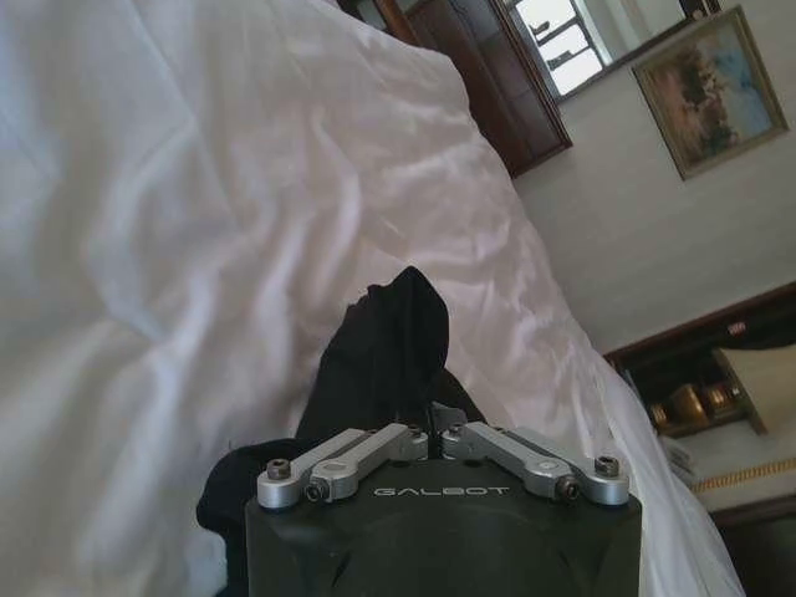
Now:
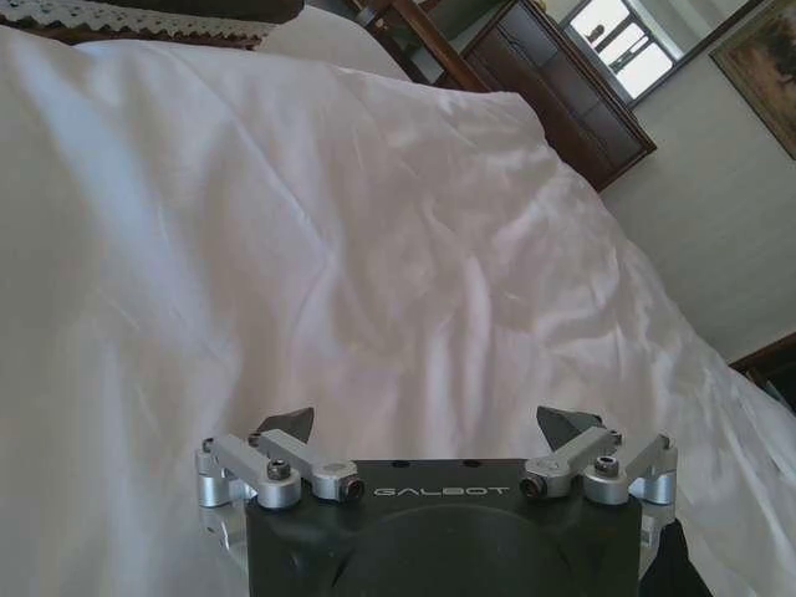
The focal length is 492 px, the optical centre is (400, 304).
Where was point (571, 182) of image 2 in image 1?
[483, 152]
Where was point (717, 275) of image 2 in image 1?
[605, 273]
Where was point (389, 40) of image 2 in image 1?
out of view
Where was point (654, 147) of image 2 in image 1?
[571, 144]
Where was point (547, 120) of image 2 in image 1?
[479, 97]
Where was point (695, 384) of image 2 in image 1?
[555, 351]
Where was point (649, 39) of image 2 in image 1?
[588, 44]
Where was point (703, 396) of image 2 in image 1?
[561, 362]
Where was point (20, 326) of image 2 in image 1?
out of view
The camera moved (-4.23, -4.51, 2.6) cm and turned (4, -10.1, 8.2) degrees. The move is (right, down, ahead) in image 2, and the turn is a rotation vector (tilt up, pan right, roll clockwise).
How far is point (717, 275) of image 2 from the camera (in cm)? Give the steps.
Same point in image 1: (605, 273)
Lens distortion: small
Without the rotation = (605, 273) rotated by (-4, 10.1, -8.2) degrees = (710, 268)
Disparity in x = 710 - 717 = -7 px, too small to triangulate
Depth by eye ~ 312.7 cm
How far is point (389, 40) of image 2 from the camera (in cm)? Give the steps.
Same point in image 1: out of view, so can't triangulate
Depth by eye ~ 310.4 cm
